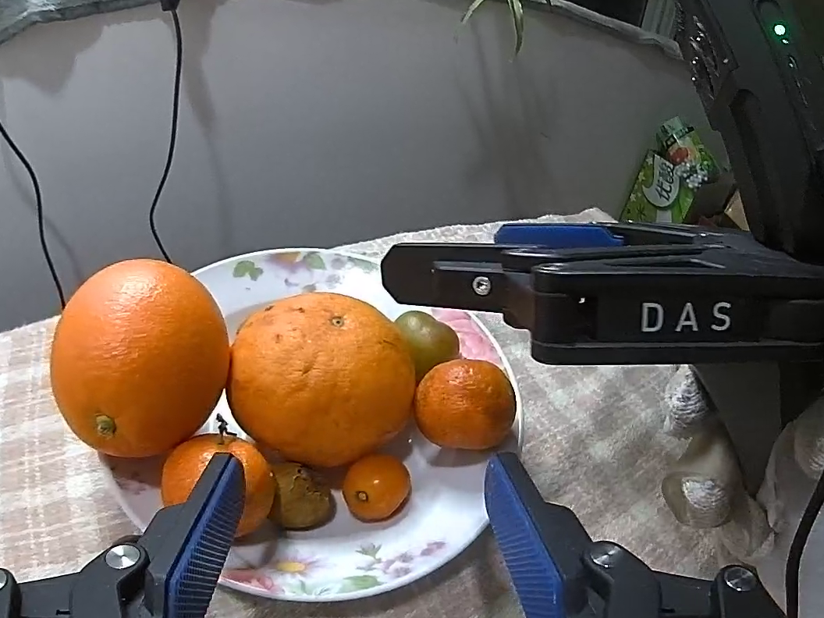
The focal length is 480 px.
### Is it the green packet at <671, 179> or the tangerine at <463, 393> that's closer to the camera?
the tangerine

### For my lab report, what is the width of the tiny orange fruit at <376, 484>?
about 2.6 centimetres

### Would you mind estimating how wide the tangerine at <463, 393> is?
about 3.8 centimetres

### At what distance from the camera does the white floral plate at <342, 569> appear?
about 14.5 centimetres

